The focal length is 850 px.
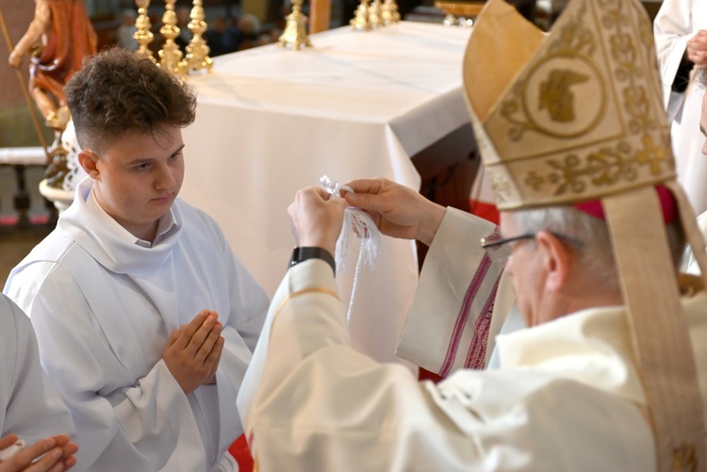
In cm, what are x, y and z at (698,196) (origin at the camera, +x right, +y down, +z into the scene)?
(162, -19, 398)

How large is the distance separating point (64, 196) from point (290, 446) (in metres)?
2.98

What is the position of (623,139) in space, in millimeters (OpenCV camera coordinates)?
(408, -145, 1283)

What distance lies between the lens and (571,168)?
1294 mm

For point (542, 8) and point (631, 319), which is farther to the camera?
point (542, 8)

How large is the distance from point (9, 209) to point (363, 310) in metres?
3.61

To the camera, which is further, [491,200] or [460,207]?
[491,200]

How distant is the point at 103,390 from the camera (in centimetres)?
212

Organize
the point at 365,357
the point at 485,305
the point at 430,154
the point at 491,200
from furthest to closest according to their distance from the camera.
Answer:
the point at 491,200 → the point at 430,154 → the point at 485,305 → the point at 365,357

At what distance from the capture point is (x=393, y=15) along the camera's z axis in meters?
5.52

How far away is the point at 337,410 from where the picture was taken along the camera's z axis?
4.55 feet

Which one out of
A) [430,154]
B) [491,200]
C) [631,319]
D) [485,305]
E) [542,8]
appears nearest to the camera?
[631,319]

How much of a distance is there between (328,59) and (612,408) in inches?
129

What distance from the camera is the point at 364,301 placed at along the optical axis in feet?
10.5

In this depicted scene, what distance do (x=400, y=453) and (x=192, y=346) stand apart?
980mm

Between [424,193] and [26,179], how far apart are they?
328 cm

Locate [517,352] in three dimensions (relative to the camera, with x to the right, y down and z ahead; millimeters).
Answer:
(267, 190, 1381)

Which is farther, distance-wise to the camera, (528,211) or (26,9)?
(26,9)

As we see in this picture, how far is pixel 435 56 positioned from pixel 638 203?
11.1 feet

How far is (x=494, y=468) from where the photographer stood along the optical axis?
1.24 meters

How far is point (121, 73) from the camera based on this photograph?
2.19 m

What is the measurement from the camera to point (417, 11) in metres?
6.82

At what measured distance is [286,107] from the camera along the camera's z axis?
127 inches
